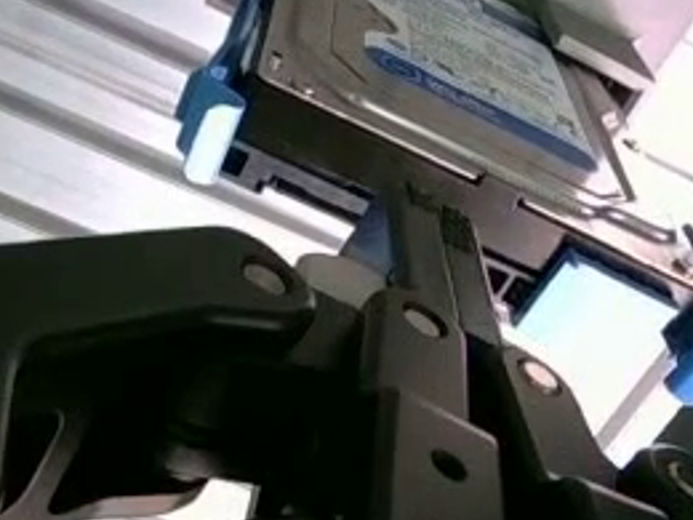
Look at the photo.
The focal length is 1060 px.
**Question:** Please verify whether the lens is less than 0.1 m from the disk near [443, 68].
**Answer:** No

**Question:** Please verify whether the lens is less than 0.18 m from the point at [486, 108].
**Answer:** No

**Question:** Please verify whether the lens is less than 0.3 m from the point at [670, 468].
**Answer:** Yes

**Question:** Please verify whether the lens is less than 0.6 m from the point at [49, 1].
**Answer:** Yes

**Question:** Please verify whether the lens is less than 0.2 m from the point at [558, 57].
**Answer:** No

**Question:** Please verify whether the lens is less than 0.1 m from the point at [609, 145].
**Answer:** No

